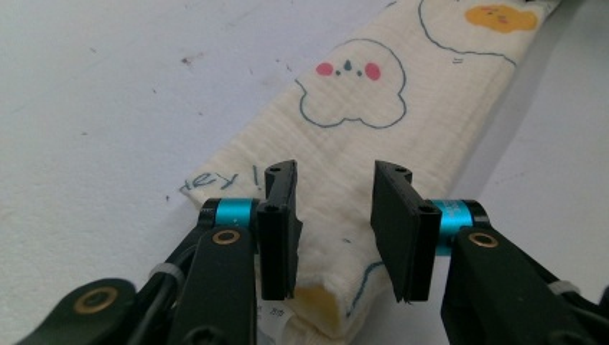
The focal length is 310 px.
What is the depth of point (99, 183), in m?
0.135
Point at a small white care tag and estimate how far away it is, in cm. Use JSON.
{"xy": [276, 312], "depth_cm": 8.5}
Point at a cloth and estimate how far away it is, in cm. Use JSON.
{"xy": [392, 102], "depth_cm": 13.5}
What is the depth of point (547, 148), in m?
0.148
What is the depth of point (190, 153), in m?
0.144
